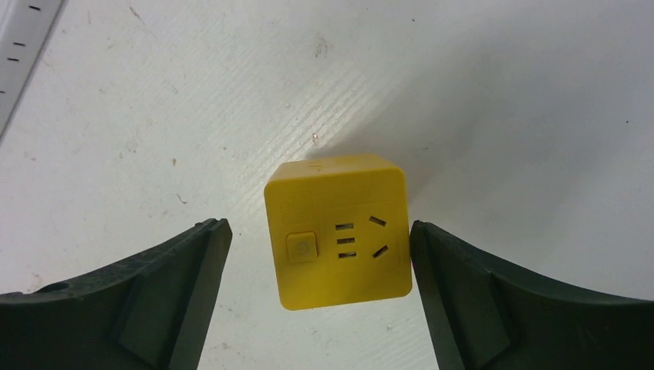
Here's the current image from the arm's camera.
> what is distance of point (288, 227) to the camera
13.6 cm
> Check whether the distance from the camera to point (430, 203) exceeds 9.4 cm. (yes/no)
yes
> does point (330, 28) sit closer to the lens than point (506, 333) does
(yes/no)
no
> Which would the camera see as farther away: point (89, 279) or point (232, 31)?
point (232, 31)
